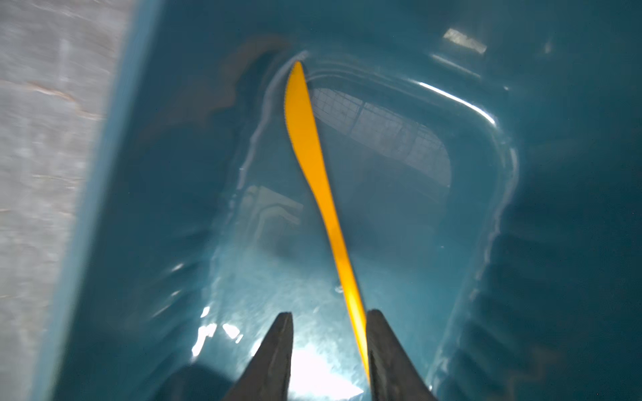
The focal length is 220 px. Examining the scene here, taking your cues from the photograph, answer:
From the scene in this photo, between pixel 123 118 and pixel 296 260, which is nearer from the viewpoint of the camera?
pixel 123 118

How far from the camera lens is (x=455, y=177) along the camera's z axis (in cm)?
12.0

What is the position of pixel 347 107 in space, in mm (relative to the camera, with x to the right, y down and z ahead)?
(12, -43, 116)

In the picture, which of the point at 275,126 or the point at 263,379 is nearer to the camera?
the point at 263,379

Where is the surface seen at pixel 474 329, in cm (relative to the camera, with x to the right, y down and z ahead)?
(7.6, 6.3, 11.5)

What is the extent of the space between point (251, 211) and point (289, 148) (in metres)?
0.037

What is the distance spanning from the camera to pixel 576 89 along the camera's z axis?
8.2 cm

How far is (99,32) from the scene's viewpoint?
0.383ft

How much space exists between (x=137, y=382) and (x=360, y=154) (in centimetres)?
13.8

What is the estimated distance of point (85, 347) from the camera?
0.216 feet

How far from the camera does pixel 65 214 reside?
0.122 meters

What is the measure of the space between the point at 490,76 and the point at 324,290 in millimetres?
122

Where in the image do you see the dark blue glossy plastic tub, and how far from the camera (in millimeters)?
(174, 174), 79 millimeters

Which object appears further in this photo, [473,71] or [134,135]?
[473,71]

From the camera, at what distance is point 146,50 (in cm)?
5.6

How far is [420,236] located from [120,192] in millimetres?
125

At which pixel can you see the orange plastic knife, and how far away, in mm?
(314, 163), 117 mm

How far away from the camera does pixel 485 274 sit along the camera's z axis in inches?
4.64

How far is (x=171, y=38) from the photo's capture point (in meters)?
0.061
